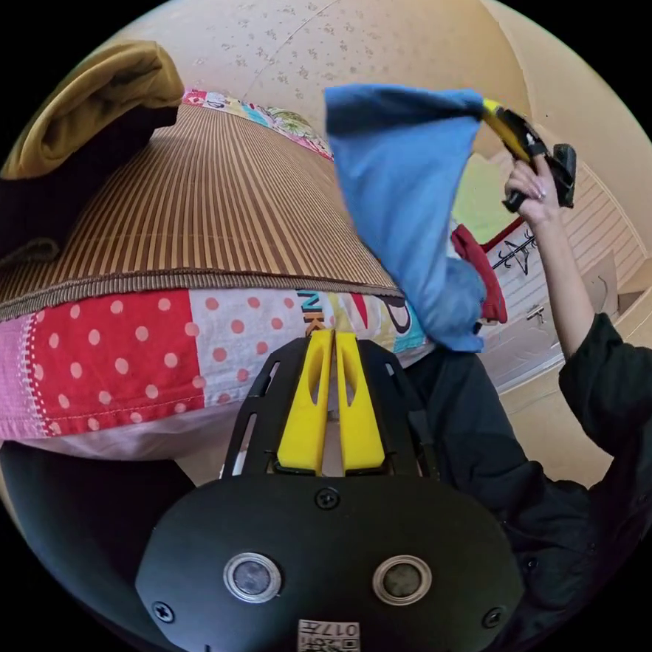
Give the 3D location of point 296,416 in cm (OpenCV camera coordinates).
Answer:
(-1.1, 3.4, 7.3)

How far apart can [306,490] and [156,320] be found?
127 mm

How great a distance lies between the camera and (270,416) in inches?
2.87

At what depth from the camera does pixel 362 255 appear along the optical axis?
29.9 cm

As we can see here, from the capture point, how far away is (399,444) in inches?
2.43

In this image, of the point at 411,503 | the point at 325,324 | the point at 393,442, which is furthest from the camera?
the point at 325,324

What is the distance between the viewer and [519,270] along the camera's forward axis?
1.59 metres

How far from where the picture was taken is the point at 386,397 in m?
0.08

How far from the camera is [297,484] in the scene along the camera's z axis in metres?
0.05

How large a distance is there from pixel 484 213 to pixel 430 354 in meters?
2.19

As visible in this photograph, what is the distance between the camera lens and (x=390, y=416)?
0.238 ft

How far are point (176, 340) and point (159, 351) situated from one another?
0.01 metres

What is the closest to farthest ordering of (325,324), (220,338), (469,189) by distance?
1. (220,338)
2. (325,324)
3. (469,189)

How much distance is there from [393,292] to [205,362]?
0.25m

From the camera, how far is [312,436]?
67mm

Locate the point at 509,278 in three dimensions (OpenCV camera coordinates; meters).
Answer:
(1.971, -0.552, 1.697)

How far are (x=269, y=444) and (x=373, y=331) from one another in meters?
0.20

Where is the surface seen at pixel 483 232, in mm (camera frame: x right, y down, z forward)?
(1624, -1000, 1684)

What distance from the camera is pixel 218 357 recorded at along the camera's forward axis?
0.433ft

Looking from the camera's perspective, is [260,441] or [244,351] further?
[244,351]

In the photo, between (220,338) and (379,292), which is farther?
(379,292)

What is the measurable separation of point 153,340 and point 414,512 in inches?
5.89

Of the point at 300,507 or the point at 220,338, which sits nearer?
the point at 300,507
